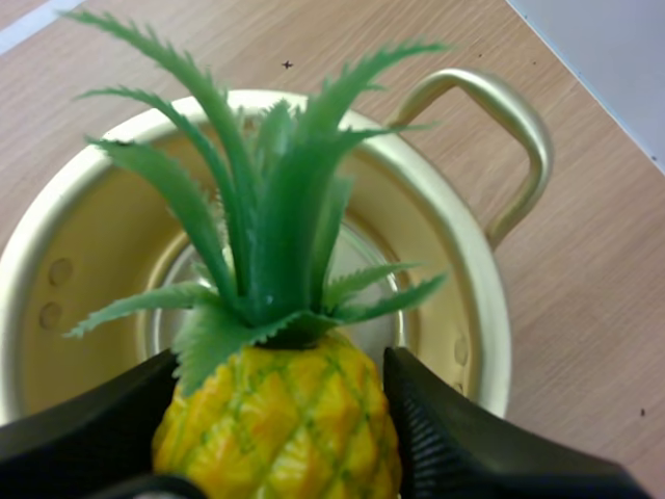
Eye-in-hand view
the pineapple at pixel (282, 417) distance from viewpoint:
75 mm
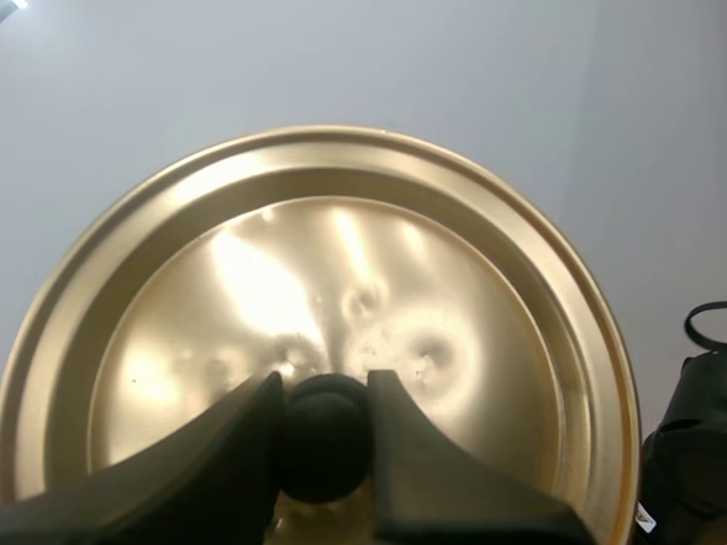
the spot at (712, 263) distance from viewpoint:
610 mm
